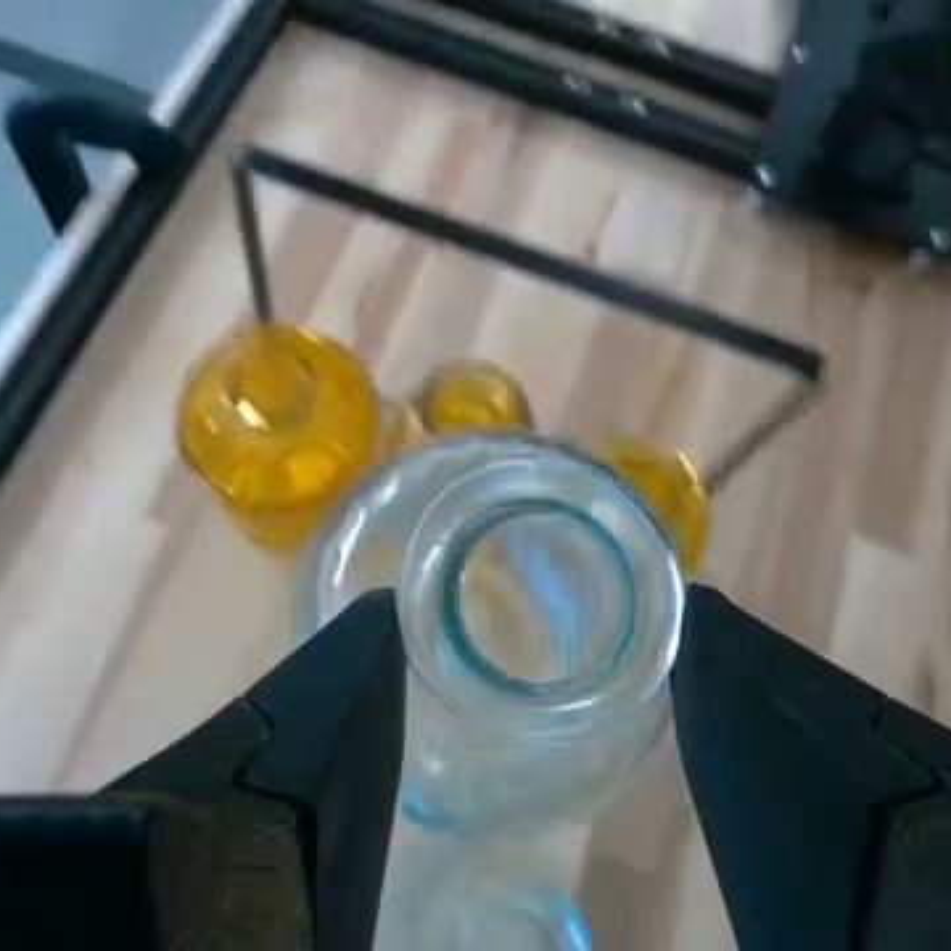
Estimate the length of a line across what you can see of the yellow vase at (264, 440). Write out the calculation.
Physical size ≈ 6.7 cm
Endpoints: (214, 491), (350, 354)
Size in the image = sqrt((350 - 214)^2 + (491 - 354)^2) = 193 px
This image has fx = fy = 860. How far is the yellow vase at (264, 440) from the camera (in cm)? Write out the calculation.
Distance from the camera = focal length * physical size / size in the image = 860 * 6.7 / 193 = 29.9 cm
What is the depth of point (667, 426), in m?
0.460
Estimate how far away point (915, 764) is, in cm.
6.3
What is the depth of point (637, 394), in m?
0.465
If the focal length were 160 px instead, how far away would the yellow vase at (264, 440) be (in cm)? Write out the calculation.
Distance from the camera = focal length * physical size / size in the image = 160 * 6.7 / 193 = 5.6 cm
